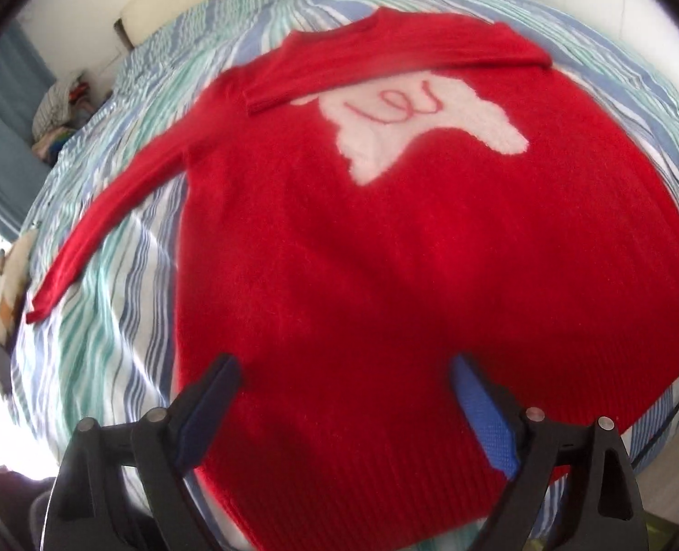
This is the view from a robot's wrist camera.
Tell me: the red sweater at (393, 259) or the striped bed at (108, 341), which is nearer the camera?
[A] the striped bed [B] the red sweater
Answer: [B] the red sweater
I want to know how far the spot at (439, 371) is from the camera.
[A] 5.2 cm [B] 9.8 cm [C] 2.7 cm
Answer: [B] 9.8 cm
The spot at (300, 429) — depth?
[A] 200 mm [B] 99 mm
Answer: [B] 99 mm
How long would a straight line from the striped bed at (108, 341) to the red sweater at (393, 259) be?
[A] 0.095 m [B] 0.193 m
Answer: [B] 0.193 m
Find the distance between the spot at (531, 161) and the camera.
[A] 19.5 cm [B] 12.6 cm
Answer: [B] 12.6 cm
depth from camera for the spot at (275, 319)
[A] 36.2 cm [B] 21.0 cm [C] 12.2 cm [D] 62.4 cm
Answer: [C] 12.2 cm
